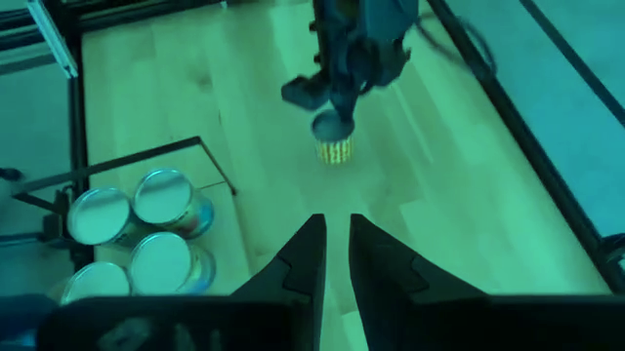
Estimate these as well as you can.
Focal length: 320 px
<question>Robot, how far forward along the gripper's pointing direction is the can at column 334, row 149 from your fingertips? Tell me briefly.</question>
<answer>0.375 m.</answer>
